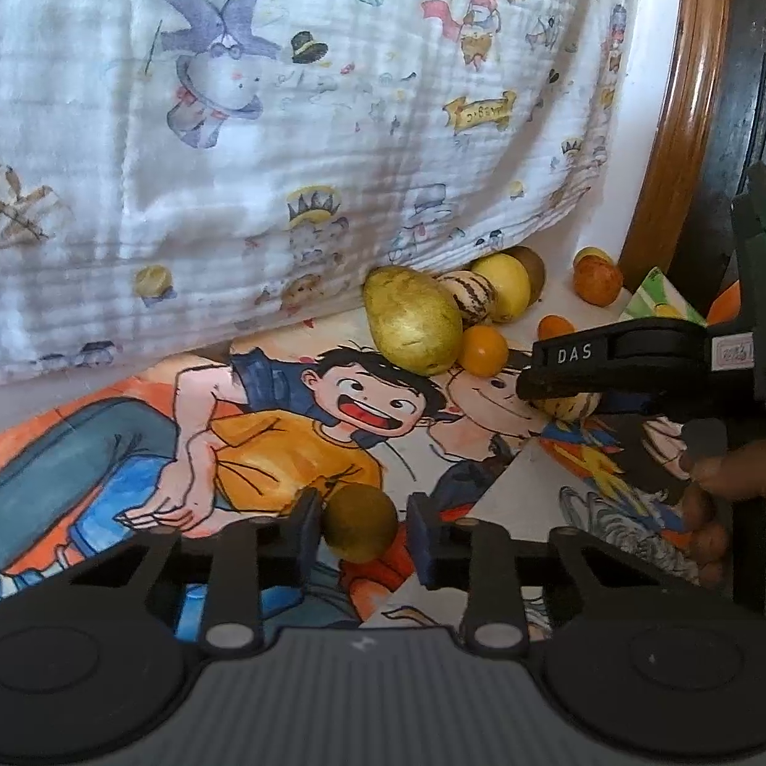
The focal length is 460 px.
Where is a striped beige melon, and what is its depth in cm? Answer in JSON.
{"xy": [475, 296], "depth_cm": 29.6}
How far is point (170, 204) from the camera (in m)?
0.14
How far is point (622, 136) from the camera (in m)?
0.50
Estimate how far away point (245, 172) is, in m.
0.16
